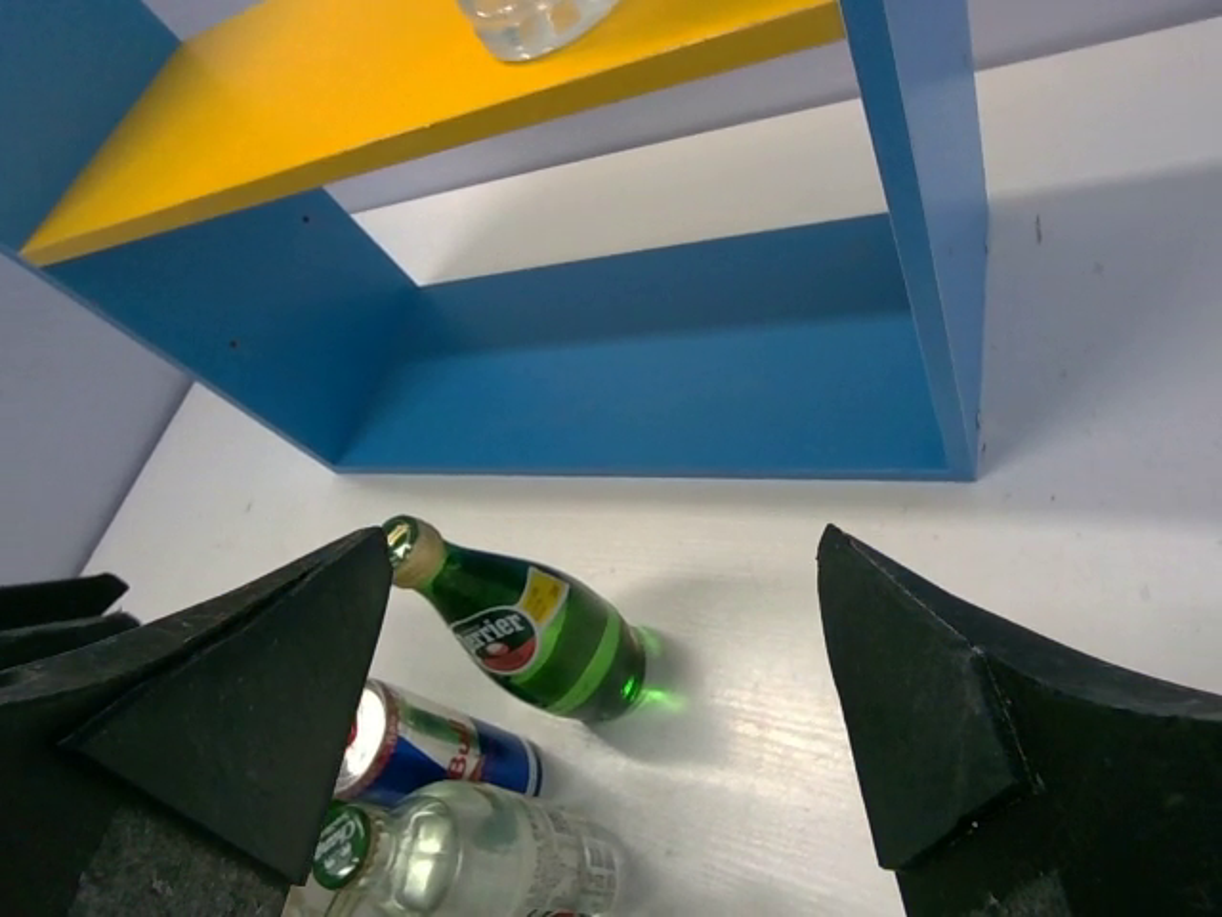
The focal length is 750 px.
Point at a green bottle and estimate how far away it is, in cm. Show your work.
Location: (537, 629)
Endpoints: (482, 668), (535, 564)
Size in pixels = sqrt((535 - 482)^2 + (668 - 564)^2) = 117 px
Physical size: about 5.3 cm
Distance from the camera = focal length * physical size / size in pixels = 750 * 5.3 / 117 = 34.0 cm
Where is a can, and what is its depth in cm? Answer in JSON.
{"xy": [409, 744], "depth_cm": 33.4}
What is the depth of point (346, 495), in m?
0.630
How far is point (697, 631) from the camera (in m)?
0.428
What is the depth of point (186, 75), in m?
0.471
